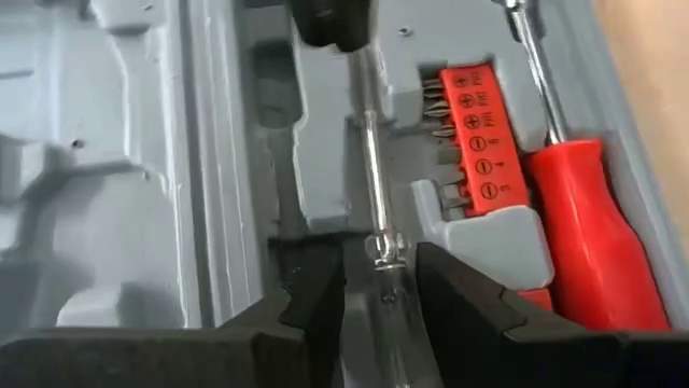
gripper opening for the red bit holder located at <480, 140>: 16 millimetres
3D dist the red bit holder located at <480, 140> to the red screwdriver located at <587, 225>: 36 millimetres
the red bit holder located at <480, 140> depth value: 101 millimetres
